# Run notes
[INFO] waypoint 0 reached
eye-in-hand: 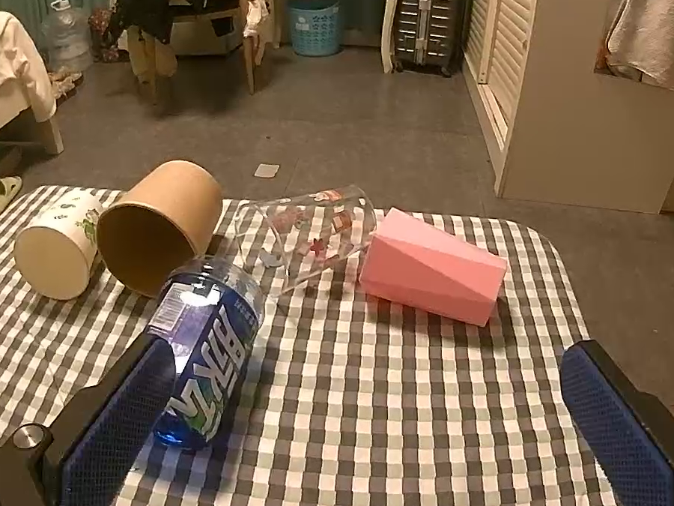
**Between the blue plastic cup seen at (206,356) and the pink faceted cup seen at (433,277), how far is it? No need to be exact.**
16 centimeters

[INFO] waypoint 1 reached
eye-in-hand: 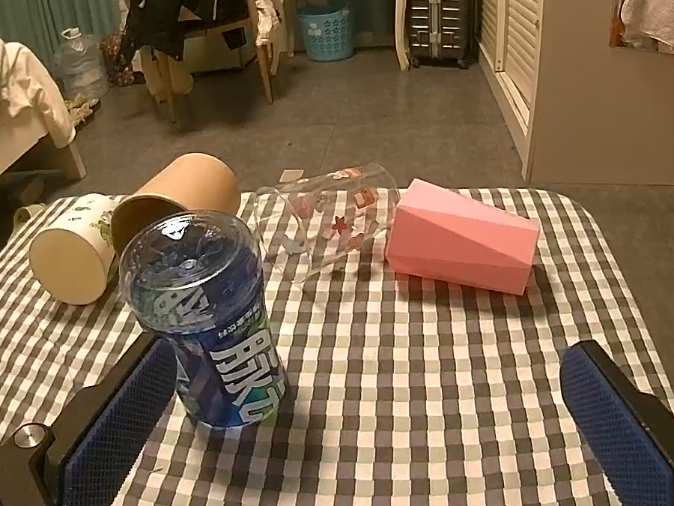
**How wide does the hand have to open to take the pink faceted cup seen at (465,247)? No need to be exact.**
6 centimeters

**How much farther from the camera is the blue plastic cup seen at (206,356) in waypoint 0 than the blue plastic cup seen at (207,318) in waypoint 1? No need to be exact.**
4 centimeters

